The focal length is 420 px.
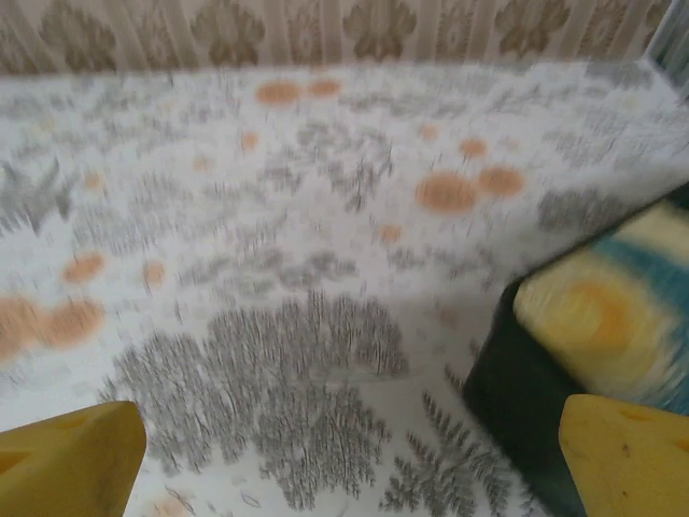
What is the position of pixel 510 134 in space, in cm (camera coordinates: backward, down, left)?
(-32.6, -9.6, -12.7)

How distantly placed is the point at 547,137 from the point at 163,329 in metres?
0.302

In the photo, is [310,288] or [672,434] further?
[310,288]

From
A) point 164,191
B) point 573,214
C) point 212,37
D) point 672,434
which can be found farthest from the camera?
point 212,37

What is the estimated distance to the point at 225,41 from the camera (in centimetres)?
39.6

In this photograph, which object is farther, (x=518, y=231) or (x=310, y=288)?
(x=518, y=231)

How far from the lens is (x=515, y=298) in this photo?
13.9 centimetres

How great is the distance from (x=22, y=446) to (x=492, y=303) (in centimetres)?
21.4

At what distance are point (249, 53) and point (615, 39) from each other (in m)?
0.356

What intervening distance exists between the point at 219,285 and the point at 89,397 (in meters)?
0.085

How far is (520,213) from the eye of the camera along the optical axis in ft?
0.903

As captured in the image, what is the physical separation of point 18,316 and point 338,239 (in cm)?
19.0

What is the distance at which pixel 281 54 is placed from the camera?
40.6 cm

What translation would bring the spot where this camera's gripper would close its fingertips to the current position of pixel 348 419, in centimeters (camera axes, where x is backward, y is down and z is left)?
(-10.6, 4.1, 0.1)

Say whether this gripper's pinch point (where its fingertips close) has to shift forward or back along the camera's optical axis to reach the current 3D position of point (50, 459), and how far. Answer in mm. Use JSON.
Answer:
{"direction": "back", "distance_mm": 26}

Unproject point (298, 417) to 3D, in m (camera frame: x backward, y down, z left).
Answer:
(-0.200, 0.076, 0.023)

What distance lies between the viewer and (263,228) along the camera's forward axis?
0.896 ft

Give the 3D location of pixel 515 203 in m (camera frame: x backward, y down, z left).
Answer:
(-0.281, -0.037, -0.112)

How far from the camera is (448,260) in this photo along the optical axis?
25.4cm

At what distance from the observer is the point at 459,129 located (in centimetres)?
33.0

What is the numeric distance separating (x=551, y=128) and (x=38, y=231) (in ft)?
1.245

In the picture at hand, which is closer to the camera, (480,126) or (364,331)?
(364,331)

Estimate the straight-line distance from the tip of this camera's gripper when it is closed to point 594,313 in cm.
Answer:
9.0

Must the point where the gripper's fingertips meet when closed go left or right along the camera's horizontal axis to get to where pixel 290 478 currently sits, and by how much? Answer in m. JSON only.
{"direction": "left", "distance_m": 0.027}

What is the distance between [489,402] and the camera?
17.8 cm

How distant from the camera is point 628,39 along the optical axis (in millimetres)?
405

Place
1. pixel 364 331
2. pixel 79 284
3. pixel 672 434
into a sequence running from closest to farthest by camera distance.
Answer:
pixel 672 434 < pixel 364 331 < pixel 79 284
